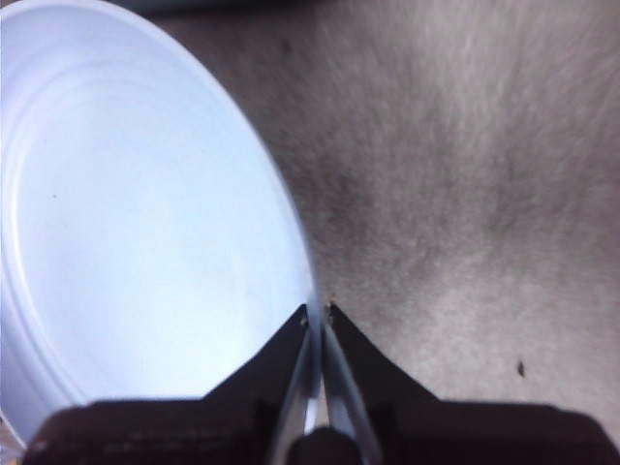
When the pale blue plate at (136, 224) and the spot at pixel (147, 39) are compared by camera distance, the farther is the pale blue plate at (136, 224).
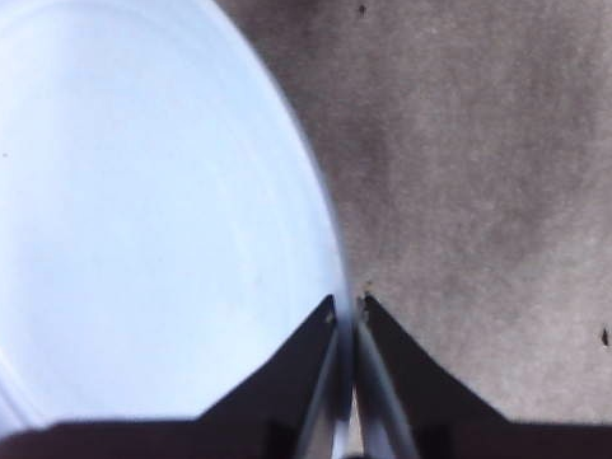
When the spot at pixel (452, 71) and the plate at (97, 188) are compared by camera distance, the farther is the spot at pixel (452, 71).
